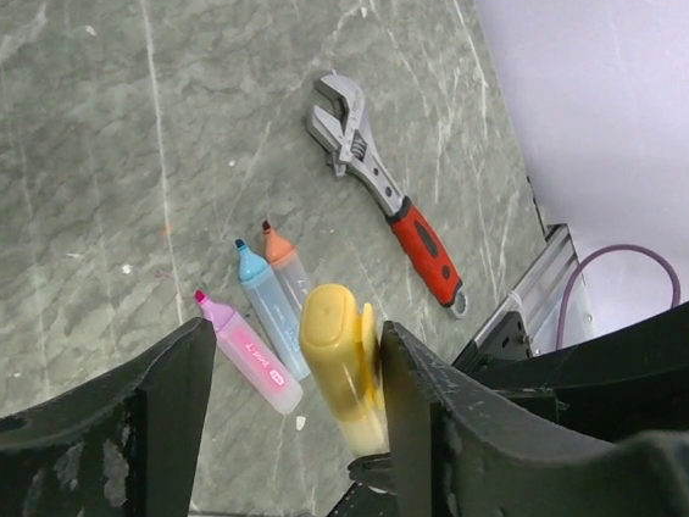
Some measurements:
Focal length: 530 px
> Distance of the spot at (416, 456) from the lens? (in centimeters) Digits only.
9.5
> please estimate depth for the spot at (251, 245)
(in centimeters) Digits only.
34.5
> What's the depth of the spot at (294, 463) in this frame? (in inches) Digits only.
14.0
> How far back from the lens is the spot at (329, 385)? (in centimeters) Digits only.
13.9
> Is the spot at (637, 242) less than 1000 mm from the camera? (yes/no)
yes
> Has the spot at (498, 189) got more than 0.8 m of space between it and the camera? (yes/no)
no
